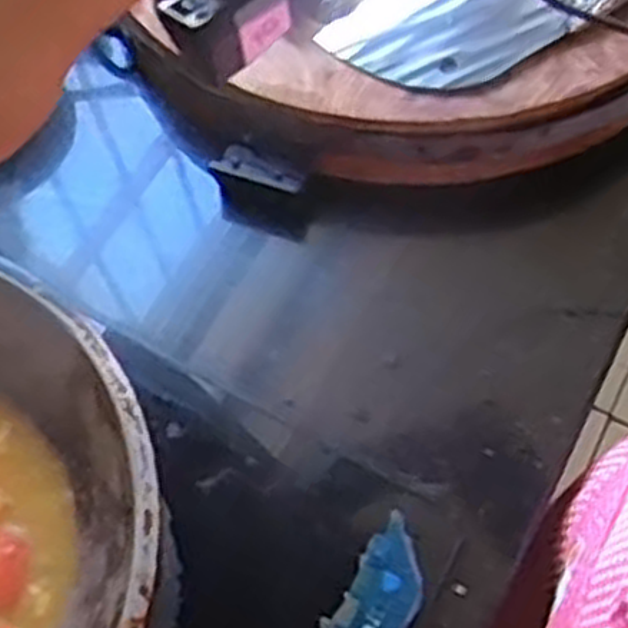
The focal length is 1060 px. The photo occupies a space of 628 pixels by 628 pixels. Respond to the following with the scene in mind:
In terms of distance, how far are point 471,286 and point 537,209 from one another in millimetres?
85

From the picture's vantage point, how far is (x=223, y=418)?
65.8 centimetres

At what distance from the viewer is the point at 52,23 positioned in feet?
0.982

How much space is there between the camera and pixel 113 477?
539 mm

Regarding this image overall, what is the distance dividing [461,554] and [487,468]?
5.4 centimetres

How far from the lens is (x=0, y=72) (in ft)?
1.029

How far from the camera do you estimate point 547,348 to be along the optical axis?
0.684 metres

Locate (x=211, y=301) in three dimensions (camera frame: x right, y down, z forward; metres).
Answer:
(-0.068, -0.009, 0.700)

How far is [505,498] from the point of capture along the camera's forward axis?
25.26 inches

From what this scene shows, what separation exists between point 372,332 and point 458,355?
0.057 meters

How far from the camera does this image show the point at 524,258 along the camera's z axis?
722 millimetres

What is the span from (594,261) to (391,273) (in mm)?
137

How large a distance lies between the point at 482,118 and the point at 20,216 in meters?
0.332

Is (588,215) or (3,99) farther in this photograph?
(588,215)

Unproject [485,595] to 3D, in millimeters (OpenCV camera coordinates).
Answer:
(98, 159, 618)

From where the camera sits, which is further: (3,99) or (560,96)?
(560,96)

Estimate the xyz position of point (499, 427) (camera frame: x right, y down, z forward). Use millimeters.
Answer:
(115, 69, 660)

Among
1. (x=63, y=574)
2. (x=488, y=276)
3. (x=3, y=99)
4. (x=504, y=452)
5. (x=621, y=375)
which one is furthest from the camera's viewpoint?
(x=621, y=375)

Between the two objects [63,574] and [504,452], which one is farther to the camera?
[504,452]

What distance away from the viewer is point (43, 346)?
55.8 cm

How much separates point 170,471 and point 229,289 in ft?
0.414

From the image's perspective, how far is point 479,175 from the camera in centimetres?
71.8

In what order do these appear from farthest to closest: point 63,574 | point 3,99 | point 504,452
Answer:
point 504,452 → point 63,574 → point 3,99
